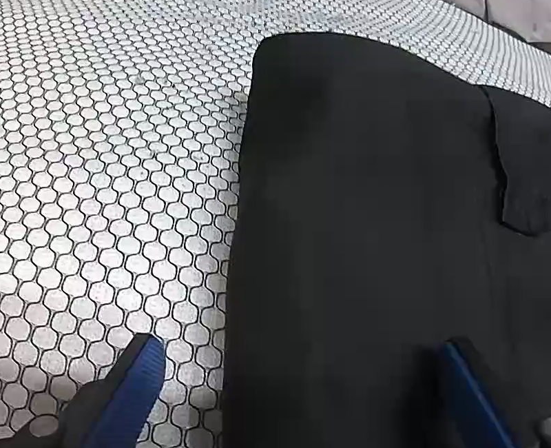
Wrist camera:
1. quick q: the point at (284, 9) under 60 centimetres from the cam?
Yes
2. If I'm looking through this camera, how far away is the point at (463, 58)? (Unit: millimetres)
About 411 millimetres.
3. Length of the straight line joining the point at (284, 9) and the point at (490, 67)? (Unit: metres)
~0.244 metres
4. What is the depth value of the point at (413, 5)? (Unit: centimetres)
About 46.0 centimetres.
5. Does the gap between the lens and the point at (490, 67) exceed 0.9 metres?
No
